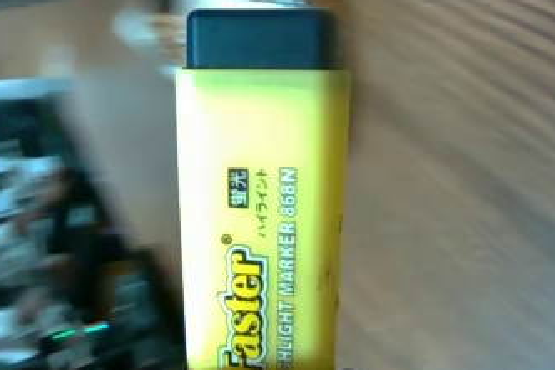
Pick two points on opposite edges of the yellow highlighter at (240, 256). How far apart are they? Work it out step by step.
Real size ≈ 2.3 cm
Edge pixels: (183, 256), (338, 256)
Size in the image = 338 - 183 = 155 px
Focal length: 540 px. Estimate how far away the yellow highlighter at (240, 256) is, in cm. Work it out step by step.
Distance = focal length * real size / size in the image = 540 * 2.3 / 155 = 8.0 cm
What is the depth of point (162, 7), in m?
0.275
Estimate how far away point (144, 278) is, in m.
0.514
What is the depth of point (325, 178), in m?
0.077
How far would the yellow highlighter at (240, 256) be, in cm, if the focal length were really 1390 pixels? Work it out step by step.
Distance = focal length * real size / size in the image = 1390 * 2.3 / 155 = 20.6 cm
